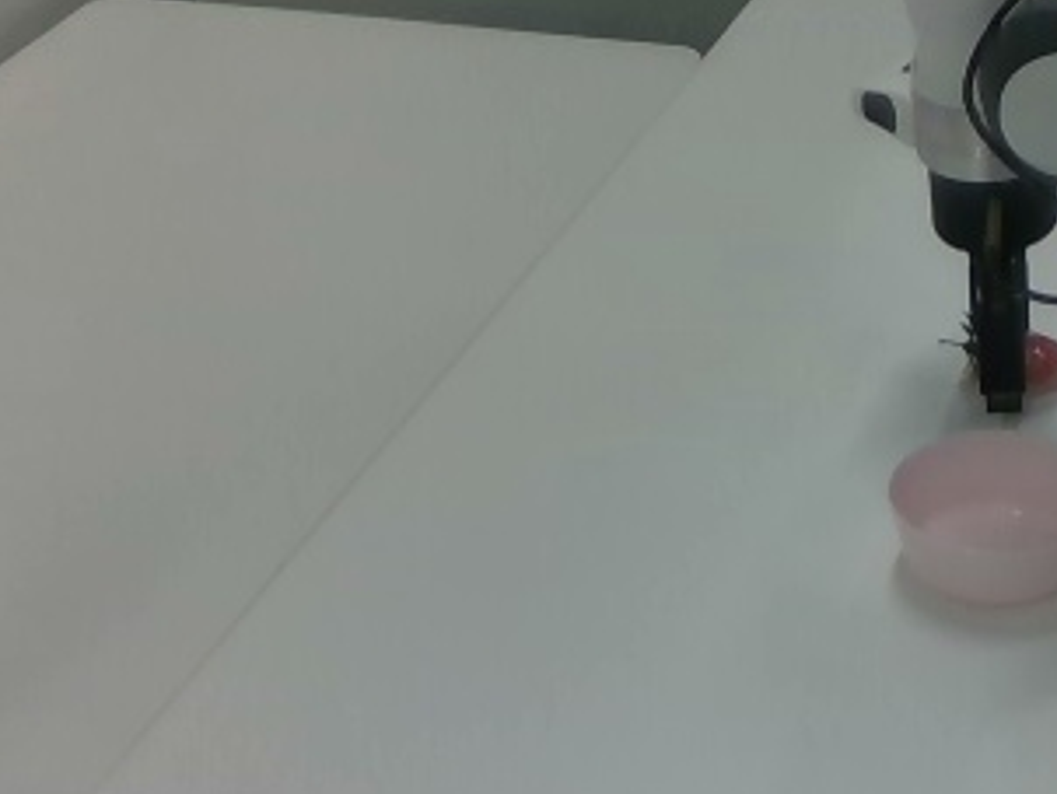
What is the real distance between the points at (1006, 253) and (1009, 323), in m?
0.04
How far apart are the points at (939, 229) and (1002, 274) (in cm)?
4.5
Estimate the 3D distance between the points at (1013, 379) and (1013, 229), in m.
0.09
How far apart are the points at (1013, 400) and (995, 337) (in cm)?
6.0
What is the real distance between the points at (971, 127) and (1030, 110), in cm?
13.2
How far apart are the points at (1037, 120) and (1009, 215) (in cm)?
17.6
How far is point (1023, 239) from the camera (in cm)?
122.6
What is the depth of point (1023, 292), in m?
1.26
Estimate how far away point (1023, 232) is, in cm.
122.2
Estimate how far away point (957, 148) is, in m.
1.18
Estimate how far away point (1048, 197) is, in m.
1.22
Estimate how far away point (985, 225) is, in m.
1.22
